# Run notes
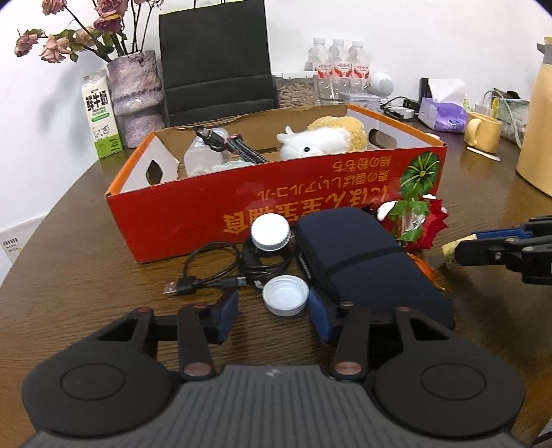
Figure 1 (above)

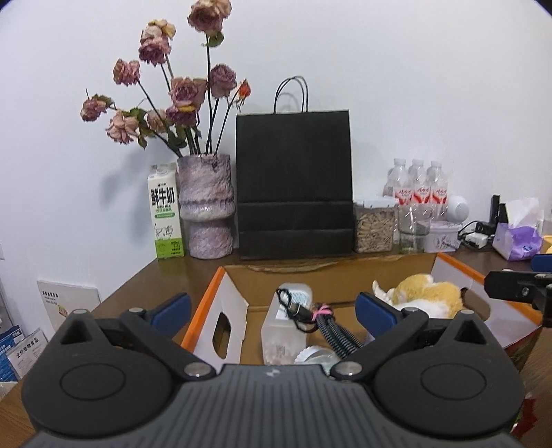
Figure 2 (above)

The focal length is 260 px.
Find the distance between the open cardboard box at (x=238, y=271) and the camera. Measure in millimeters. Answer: 346
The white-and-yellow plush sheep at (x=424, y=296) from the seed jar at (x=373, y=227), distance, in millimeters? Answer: 340
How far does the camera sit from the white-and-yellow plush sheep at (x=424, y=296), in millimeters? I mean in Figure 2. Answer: 240
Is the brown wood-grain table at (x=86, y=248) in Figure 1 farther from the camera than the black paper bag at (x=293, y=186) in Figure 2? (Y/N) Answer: N
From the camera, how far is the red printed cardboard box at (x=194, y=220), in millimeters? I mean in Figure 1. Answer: 197
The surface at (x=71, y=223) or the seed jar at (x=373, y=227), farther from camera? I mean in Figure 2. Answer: surface at (x=71, y=223)
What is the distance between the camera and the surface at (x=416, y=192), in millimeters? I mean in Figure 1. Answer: 244
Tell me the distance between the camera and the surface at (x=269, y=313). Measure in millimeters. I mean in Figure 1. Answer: 167
